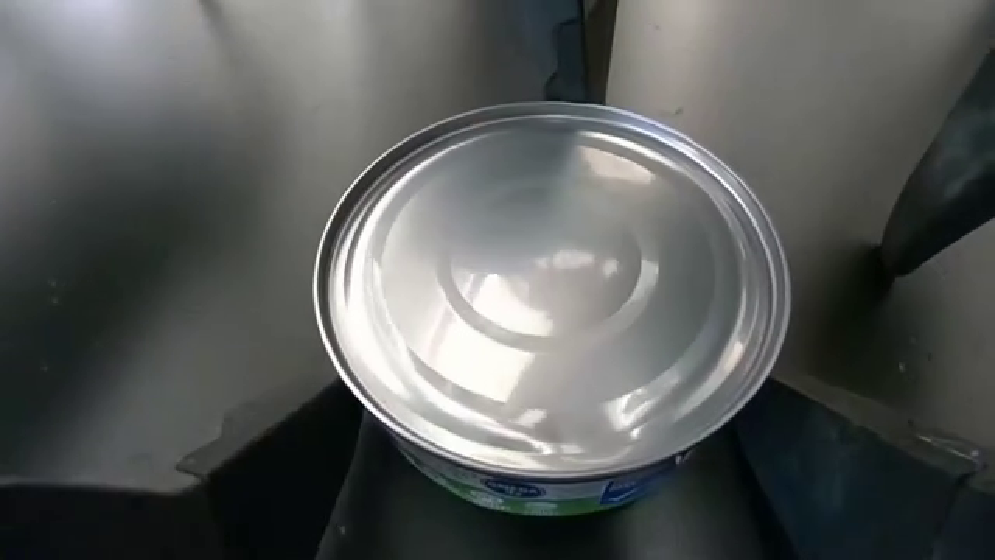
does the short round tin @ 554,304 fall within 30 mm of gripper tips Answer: Yes
